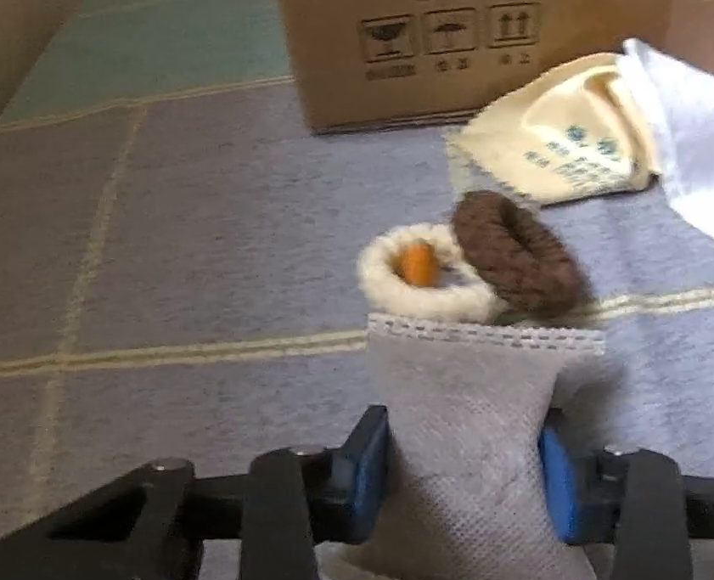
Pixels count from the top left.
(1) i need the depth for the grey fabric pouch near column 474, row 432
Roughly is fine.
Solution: 13cm.
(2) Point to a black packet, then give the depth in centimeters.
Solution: No black packet visible.
